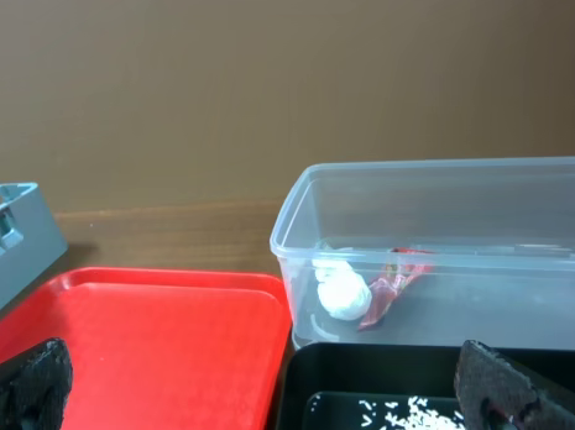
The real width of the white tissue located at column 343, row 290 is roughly 38 millimeters.
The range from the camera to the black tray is 296 millimeters.
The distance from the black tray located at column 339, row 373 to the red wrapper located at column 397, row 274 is 87 millimeters.
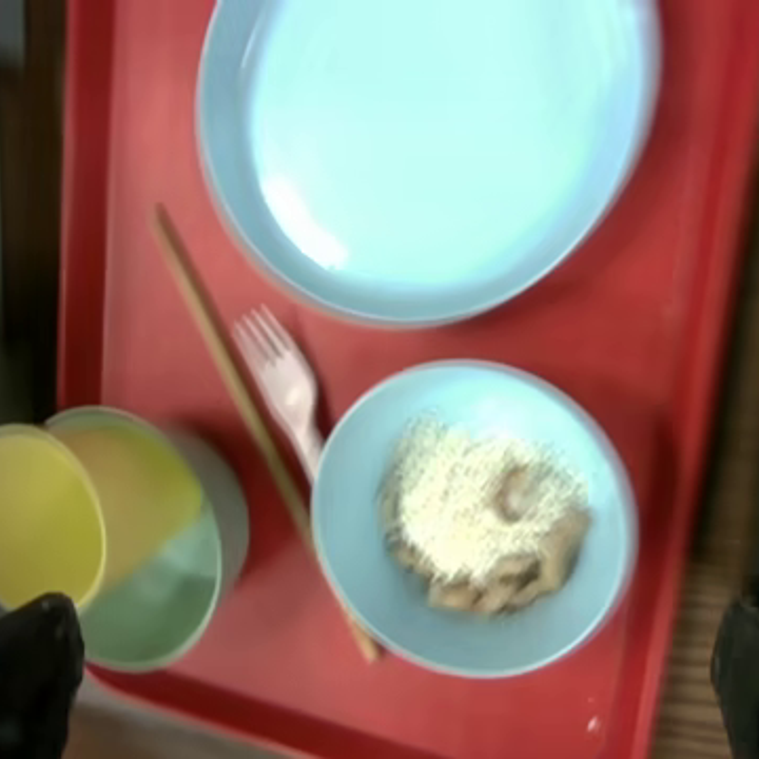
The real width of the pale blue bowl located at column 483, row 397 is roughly 120 millimeters.
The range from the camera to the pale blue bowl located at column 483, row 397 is 267 millimeters.
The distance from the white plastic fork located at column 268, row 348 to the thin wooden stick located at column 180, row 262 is 64 millimeters.
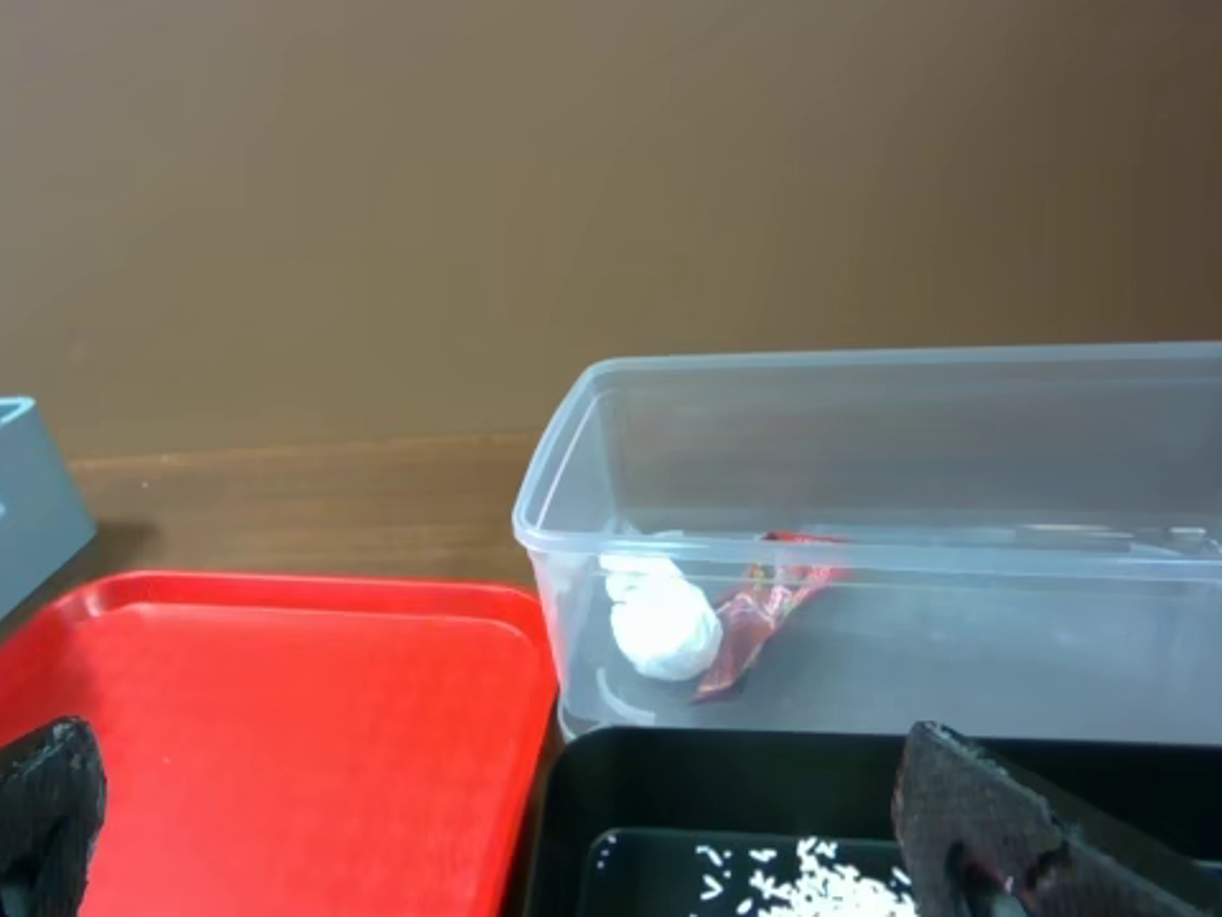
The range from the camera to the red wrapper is 284 millimeters.
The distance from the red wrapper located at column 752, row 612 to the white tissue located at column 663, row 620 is 32 millimeters.
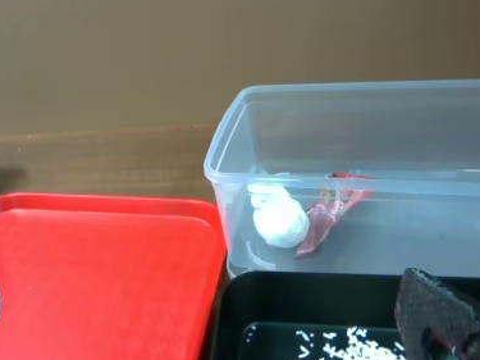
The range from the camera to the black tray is 287 millimeters.
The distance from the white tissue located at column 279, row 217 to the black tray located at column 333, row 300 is 67 millimeters.
